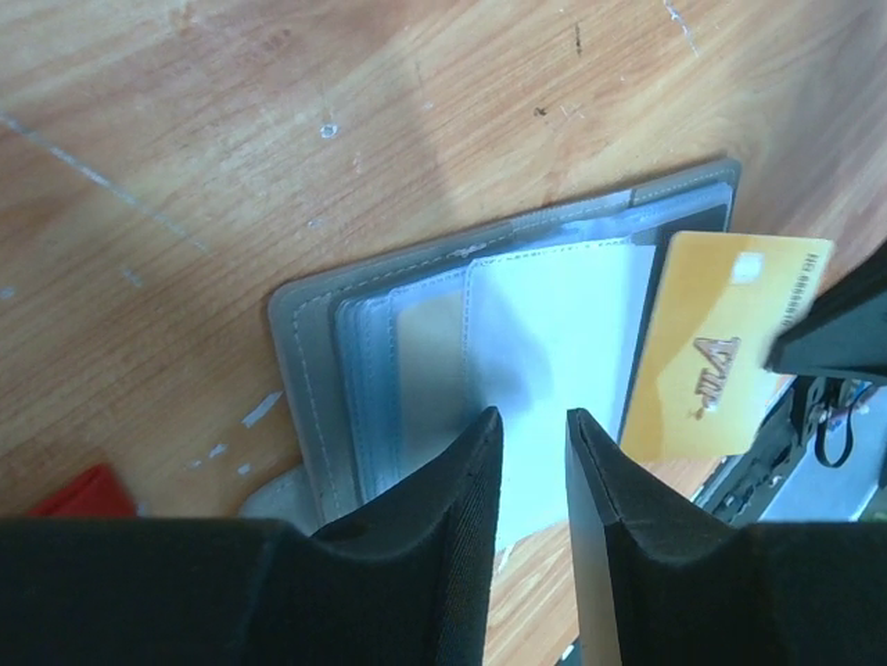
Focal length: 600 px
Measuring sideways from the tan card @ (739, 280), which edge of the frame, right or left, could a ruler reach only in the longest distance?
left

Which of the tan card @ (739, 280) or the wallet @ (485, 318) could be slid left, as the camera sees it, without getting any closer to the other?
the wallet

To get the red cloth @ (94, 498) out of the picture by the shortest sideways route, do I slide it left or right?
left

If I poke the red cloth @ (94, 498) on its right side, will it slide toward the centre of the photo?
no

